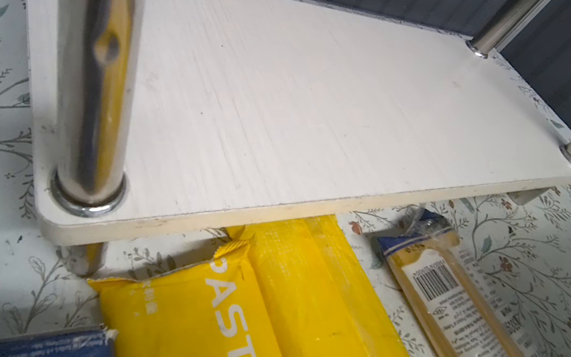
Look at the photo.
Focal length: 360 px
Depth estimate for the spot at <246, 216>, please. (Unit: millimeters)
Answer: ~181 mm
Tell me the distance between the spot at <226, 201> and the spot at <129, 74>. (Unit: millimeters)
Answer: ~82 mm
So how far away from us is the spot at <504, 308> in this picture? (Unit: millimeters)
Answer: ~278 mm
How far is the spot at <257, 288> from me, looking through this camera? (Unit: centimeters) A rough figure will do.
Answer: ~20 cm
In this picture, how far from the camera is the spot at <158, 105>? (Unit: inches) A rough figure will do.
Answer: ~7 in
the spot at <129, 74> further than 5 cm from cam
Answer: Yes
